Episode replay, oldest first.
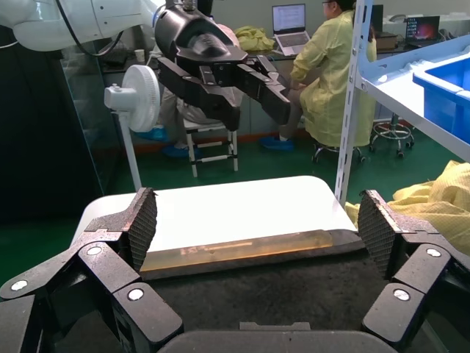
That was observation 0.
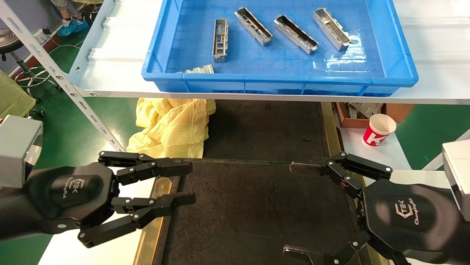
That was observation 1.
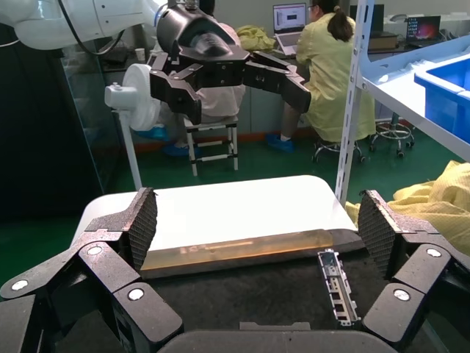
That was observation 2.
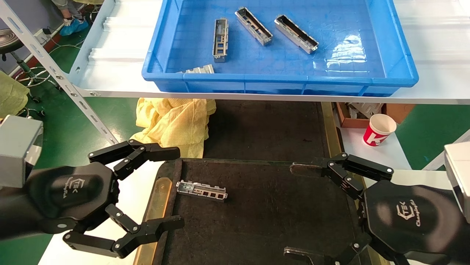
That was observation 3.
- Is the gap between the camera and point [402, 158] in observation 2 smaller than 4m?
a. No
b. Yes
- b
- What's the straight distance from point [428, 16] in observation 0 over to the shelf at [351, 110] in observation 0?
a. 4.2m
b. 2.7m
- b
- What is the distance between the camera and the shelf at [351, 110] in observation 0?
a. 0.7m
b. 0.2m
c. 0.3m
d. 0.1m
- a
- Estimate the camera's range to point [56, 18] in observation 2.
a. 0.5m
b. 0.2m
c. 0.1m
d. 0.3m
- a
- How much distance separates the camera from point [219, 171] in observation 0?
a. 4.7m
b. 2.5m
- b
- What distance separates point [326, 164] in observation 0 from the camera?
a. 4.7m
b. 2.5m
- b
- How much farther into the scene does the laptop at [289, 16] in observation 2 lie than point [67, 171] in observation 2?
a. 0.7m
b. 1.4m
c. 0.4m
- a
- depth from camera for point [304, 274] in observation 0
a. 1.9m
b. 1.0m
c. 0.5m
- c
